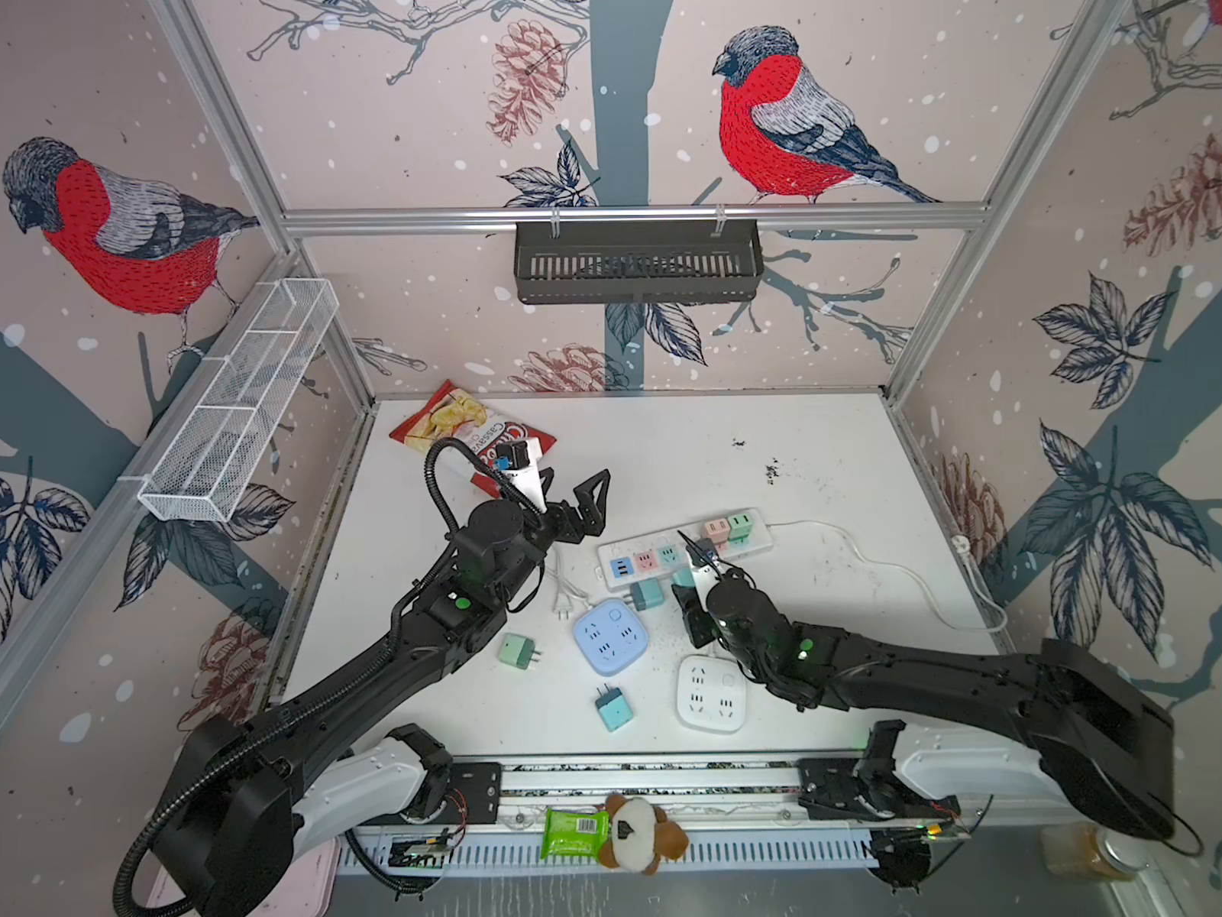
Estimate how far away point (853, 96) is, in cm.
83.6
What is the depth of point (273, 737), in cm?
42.8
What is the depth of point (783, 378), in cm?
126.1
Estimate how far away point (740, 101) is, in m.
0.839
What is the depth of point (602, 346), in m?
1.193
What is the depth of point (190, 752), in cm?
41.7
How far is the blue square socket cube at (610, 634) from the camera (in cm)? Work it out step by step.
Edges: (593, 603), (628, 666)
Actual size ≈ 11.0 cm
Size in the image = √((628 - 593)² + (666 - 603)²) = 72 px
Focal length ≈ 560 px
Distance from the camera = focal length · actual size / size in the image = 560 · 11.0 / 72 = 85.6 cm
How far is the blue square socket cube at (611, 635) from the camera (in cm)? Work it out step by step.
Edges: (581, 651), (641, 619)
Actual size ≈ 10.5 cm
Size in the image = √((641 - 581)² + (651 - 619)²) = 68 px
Distance from the camera = focal length · actual size / size in the image = 560 · 10.5 / 68 = 86.5 cm
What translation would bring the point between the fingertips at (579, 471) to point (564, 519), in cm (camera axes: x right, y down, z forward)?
-1.5, 5.2, -9.4
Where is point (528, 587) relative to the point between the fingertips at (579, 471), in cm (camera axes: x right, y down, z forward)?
-5.6, 13.1, -10.5
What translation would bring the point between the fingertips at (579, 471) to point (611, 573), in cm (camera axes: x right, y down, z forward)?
4.7, 17.9, 16.6
